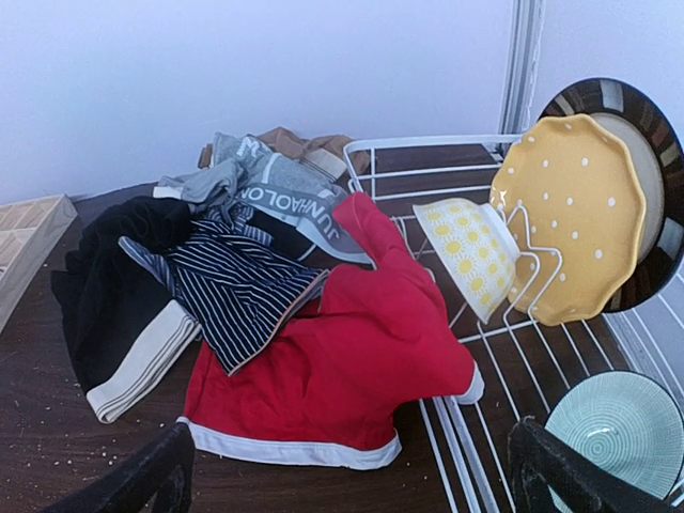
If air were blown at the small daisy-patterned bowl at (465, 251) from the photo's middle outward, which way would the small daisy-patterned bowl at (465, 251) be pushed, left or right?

right

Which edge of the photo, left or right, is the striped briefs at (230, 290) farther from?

right

